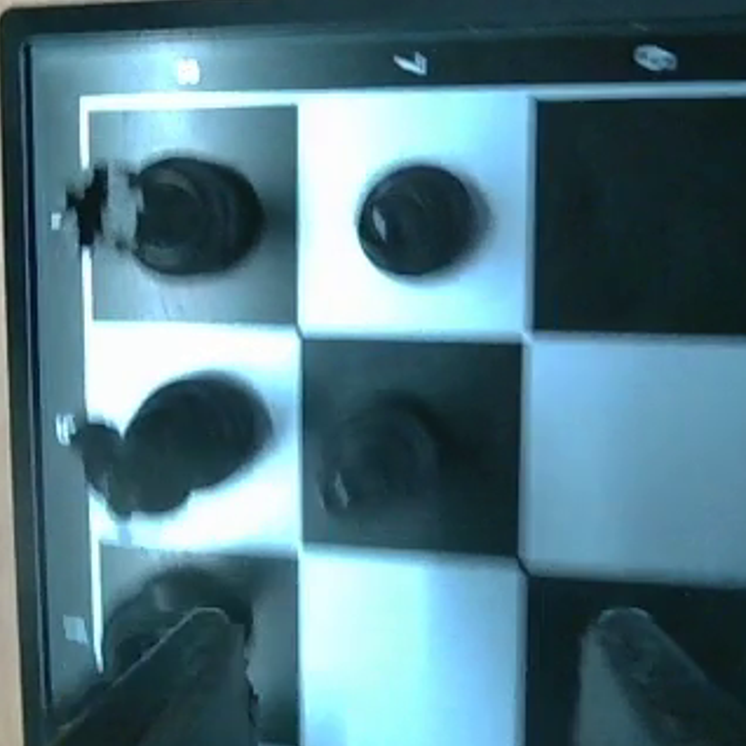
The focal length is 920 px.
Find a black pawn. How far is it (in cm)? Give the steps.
Pixel: (416, 221)
Endpoints: (357, 220), (479, 220)
Span in the image = 479 − 357 = 122 px
Actual span ≈ 1.6 cm
Distance = focal length × actual span ÷ span in the image = 920 × 1.6 ÷ 122 = 12.1 cm
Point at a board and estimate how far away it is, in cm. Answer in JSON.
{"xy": [714, 198], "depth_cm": 11.6}
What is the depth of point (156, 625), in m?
0.130
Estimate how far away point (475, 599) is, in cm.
12.7
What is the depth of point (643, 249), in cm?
11.9
